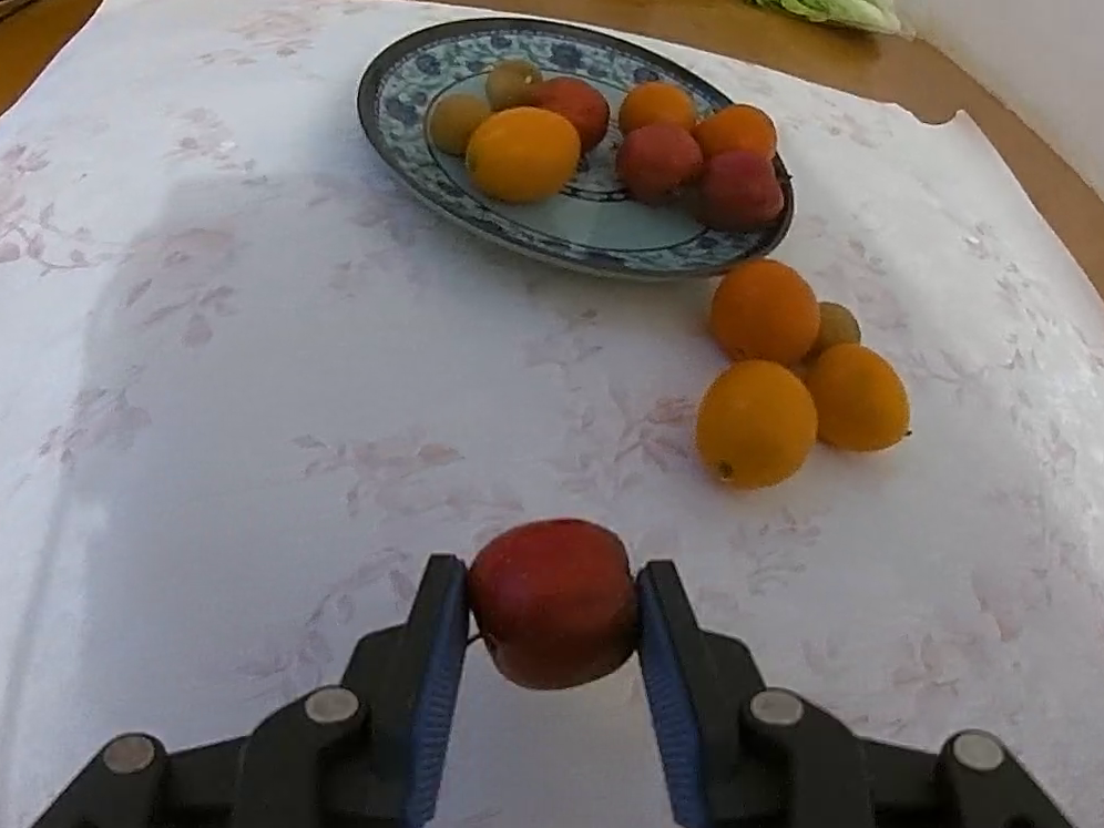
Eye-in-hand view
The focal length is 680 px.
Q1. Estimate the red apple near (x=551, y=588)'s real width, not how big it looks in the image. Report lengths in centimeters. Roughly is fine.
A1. Approx. 3 centimeters.

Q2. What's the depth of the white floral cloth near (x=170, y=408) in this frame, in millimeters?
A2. Approx. 160 millimeters.

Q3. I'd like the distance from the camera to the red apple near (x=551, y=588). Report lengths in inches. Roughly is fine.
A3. Approx. 4 inches.

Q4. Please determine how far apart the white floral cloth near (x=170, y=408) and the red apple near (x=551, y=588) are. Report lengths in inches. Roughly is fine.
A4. Approx. 5 inches.

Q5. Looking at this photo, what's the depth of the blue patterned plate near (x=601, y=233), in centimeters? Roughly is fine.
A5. Approx. 23 centimeters.

